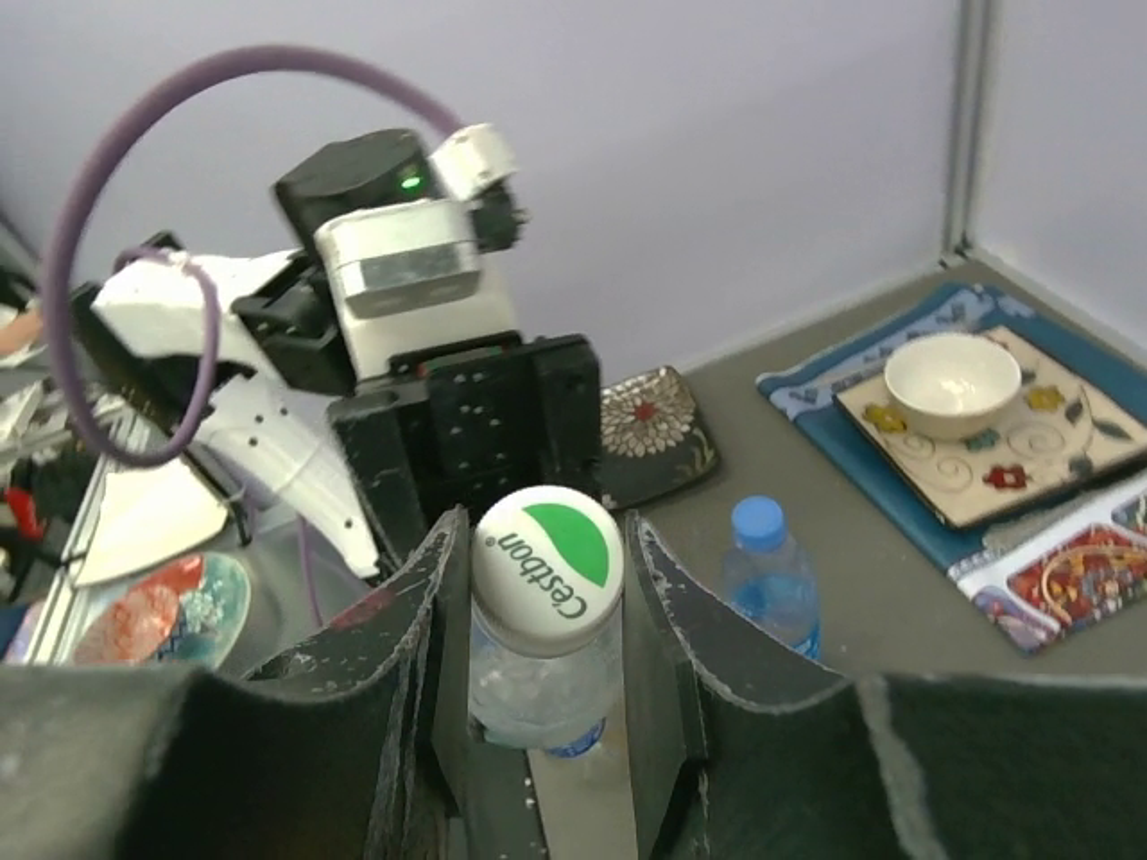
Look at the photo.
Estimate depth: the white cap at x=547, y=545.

The white cap at x=547, y=545 sits about 12.4 cm away.

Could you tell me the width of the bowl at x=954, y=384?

Around 12.0 cm, I'd say.

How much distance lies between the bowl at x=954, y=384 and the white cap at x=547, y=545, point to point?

Just about 69.8 cm.

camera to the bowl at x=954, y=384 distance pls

Maybe 70.1 cm.

